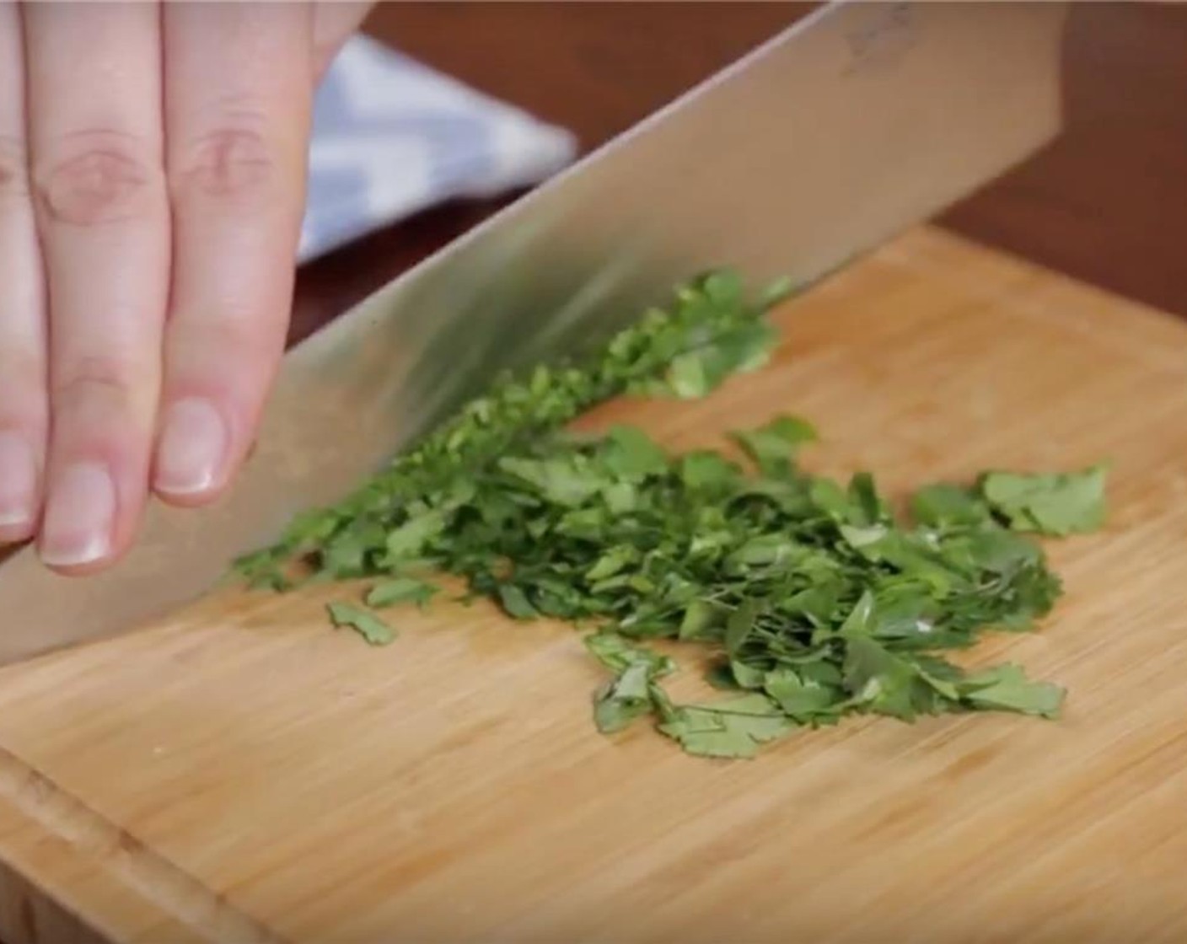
Q1. In terms of depth, which comes first from the camera: the blue and white patterned cloth at pixel 412,146 or the green herb pile at pixel 701,545?
A1. the green herb pile

Q2. The single cilantro leaf at pixel 727,726 and the spot at 1094,267: which one is nearer to the camera?
A2. the single cilantro leaf at pixel 727,726

Q3. hey which is further back, the spot at 998,399 or the spot at 347,133
A3. the spot at 347,133

Q4. Measure the green herb pile at pixel 701,545 to the blue and white patterned cloth at pixel 412,146, straight line. A rough figure will do.
A4. 0.17 metres

Q5. Could you estimate how far the spot at 1033,14 is from the camera? A rough figure will do.
A5. 0.60 metres

